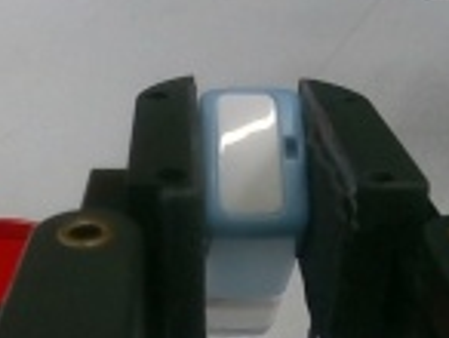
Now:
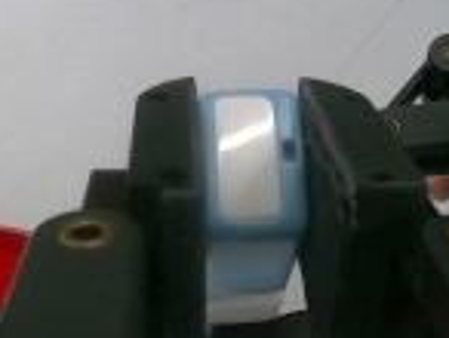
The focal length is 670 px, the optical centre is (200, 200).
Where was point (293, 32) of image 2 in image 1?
[280, 29]
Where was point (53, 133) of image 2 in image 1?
[57, 132]
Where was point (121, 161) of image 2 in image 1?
[121, 160]
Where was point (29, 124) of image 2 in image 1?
[34, 124]
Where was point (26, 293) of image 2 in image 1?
on the gripper
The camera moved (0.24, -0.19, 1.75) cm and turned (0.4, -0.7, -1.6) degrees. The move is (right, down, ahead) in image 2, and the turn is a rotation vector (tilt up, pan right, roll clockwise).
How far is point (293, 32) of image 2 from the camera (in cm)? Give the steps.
Same point in image 1: (280, 29)
Lens distortion: small
Without the rotation = (280, 29) rotated by (-0.4, 0.7, 1.6) degrees = (293, 36)
Shift in y = 36 - 32 = 4 px, too small to triangulate
Depth ≈ 35.1 cm
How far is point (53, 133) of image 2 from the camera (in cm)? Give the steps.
Same point in image 1: (57, 132)
Lens distortion: small
Without the rotation = (57, 132) rotated by (-0.4, 0.7, 1.6) degrees = (68, 133)
Shift in x = 68 - 53 = 15 px
Pixels from centre = 68 - 200 = -132 px
Depth = (focal length * move right - pixels from centre * move ahead) / shift = (670 * 0.24 - (-132) * 1.75) / 15 = (160.8 - (-231)) / 15 = 391.8 / 15 = 26.1 cm
